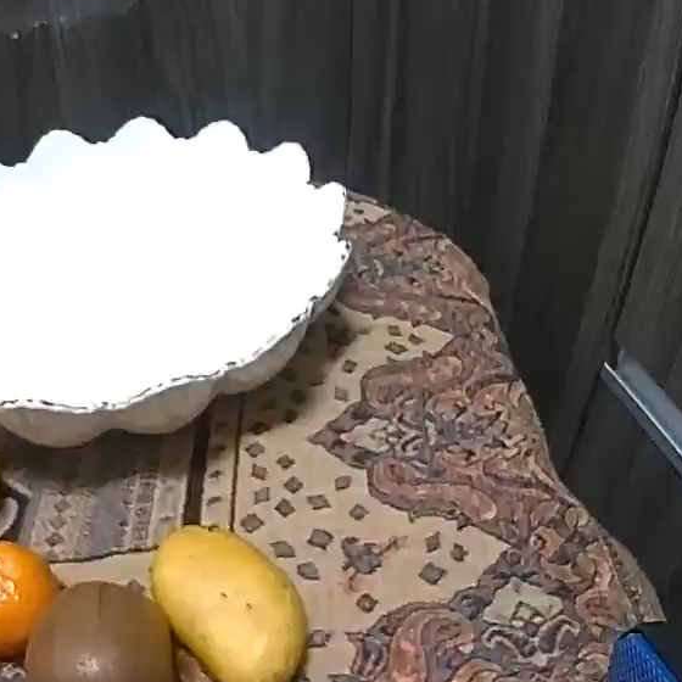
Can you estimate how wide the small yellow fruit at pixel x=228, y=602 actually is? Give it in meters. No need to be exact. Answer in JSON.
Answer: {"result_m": 0.05}
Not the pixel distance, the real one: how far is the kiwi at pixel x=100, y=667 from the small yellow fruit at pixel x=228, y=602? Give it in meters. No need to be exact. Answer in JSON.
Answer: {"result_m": 0.06}
